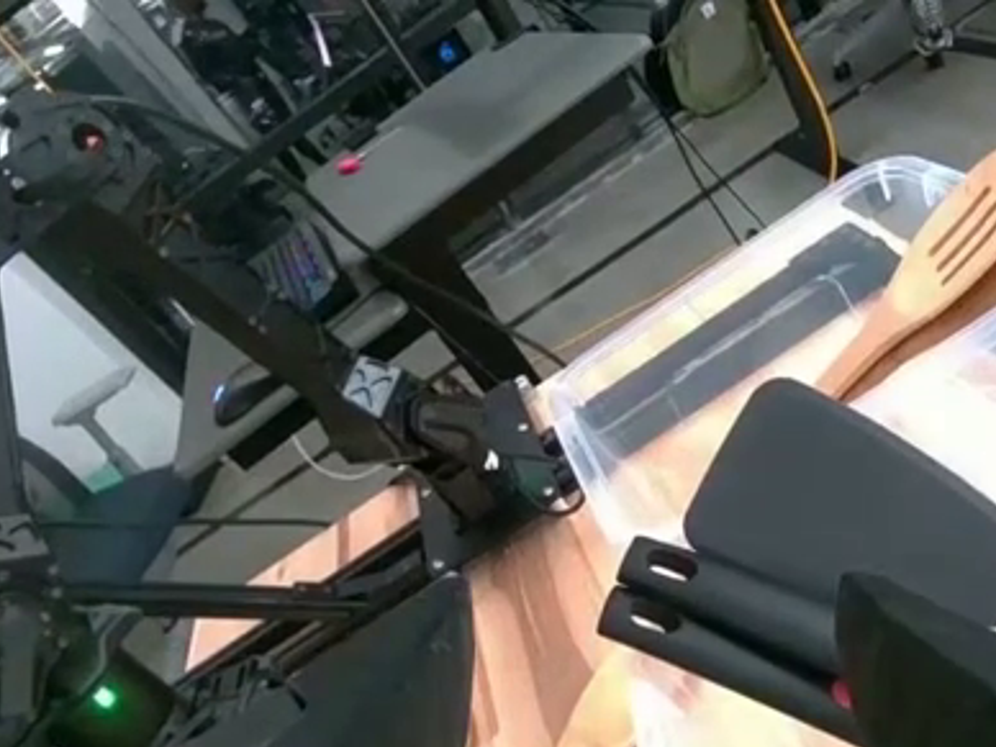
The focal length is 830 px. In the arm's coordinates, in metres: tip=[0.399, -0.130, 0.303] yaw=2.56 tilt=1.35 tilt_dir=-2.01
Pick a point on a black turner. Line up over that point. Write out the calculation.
Black turner: pixel (858, 524)
Spot straight below the gripper: below the picture
Offset right in the picture ≈ 0.013 m
Offset up in the picture ≈ 0.165 m
Picture right, in the arm's axes = (cos(yaw), sin(yaw)) = (cos(2.56), sin(2.56)) = (-0.836, 0.549)
Picture up, in the arm's axes = (-sin(yaw), cos(yaw)) = (-0.549, -0.836)
Move = offset right × picture right + offset up × picture up = 0.013 × (-0.836, 0.549) + 0.165 × (-0.549, -0.836) = (-0.101, -0.131) m
Goal = tip + move = (0.399, -0.130) + (-0.101, -0.131) = (0.298, -0.261) m
Distance to move = √((-0.101)² + (-0.131)²) = 0.165 m
Lined up before the move (within 0.02 m)? 0.165 ≥ 0.02, so no
